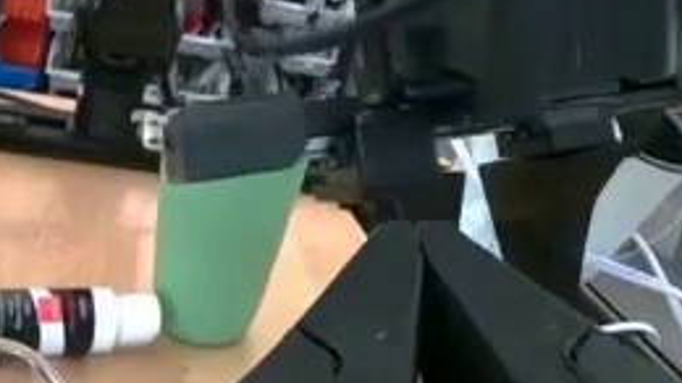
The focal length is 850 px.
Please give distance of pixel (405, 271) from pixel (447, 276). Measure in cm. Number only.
0.4
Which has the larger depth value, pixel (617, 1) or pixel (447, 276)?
pixel (617, 1)
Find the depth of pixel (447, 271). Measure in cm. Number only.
9.0
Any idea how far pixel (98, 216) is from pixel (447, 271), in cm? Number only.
56.9
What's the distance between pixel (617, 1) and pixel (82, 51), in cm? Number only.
56.8
